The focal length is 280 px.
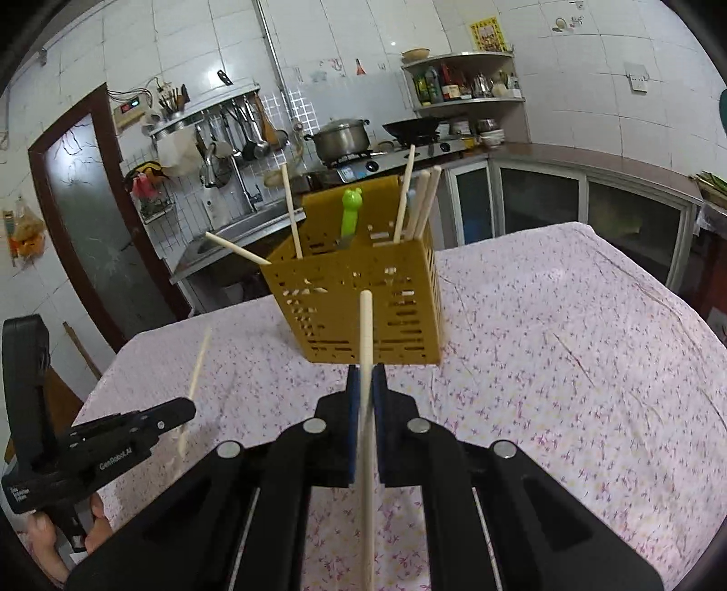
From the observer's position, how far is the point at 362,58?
1.22 meters

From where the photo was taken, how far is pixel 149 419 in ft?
0.44

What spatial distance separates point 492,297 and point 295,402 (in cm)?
25.4

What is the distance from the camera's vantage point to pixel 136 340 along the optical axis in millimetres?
498

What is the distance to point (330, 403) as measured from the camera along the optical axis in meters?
0.09

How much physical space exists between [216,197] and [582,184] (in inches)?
65.34

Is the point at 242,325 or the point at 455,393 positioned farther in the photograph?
the point at 242,325

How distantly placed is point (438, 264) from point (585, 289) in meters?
0.22

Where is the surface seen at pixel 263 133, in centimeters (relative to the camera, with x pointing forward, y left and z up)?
(112.6, 48.6, 80.1)

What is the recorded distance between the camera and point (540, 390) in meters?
0.20

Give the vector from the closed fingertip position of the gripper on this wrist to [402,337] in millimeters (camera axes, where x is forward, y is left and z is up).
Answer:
(125, -34, 2)

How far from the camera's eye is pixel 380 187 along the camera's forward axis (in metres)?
0.25

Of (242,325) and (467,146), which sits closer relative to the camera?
(242,325)

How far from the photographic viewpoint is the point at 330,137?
3.419ft

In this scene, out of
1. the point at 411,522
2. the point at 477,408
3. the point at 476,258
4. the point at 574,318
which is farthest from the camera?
the point at 476,258

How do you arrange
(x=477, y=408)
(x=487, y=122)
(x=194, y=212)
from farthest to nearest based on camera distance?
(x=487, y=122) → (x=194, y=212) → (x=477, y=408)

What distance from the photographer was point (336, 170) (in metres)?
0.99

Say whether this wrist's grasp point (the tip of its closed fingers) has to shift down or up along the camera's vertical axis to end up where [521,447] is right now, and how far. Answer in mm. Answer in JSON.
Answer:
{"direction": "down", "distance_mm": 75}

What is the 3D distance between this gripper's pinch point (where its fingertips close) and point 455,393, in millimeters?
133

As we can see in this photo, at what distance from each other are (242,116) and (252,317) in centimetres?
117.5

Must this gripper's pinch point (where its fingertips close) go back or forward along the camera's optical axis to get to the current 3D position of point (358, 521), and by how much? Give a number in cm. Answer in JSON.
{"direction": "forward", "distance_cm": 2.4}

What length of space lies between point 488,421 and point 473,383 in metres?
0.04

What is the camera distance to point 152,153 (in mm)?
950

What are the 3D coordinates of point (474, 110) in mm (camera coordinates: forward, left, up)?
(1536, -778, 1325)

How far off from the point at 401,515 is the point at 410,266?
18.6cm

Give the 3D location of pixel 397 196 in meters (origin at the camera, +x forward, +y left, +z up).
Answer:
(0.253, -0.032, 0.098)

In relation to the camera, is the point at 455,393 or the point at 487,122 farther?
the point at 487,122
